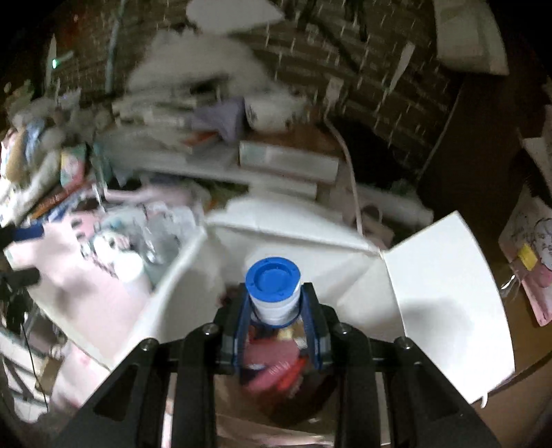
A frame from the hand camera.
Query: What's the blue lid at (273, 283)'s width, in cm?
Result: 2.9 cm
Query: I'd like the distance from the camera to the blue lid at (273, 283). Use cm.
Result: 11.6 cm
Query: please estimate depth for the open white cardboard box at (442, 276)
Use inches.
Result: 4.2 in
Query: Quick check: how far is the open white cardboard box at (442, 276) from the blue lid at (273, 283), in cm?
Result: 11.2 cm
